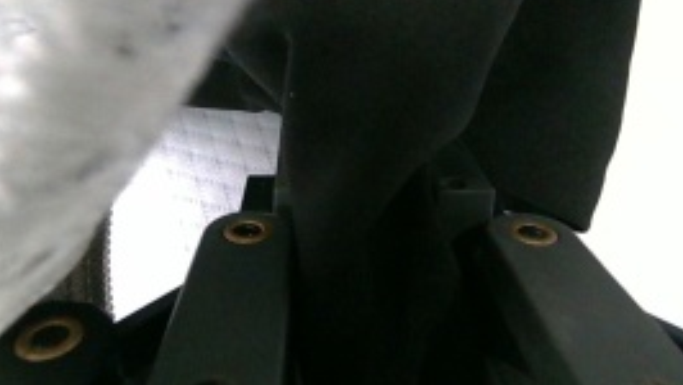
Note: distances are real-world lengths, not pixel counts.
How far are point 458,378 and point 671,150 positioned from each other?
3.05 inches

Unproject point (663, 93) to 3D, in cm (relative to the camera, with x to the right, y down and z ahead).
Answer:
(7.1, -2.2, 12.3)

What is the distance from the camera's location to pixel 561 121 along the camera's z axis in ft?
0.368

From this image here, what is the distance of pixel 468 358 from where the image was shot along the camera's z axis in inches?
3.03

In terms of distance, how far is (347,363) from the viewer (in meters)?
0.077

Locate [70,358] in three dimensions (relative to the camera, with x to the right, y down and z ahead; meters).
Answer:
(-0.028, 0.017, 0.058)

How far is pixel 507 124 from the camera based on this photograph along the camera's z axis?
112mm

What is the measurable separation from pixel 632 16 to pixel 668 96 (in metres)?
0.024

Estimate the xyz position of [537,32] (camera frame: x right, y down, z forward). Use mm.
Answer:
(39, -32, 109)

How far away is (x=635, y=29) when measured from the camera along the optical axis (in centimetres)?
11.3

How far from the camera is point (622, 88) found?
109 mm

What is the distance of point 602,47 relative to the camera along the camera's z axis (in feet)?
0.354

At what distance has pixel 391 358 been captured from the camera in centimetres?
7.7

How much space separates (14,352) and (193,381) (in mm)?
21

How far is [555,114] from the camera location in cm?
11.2
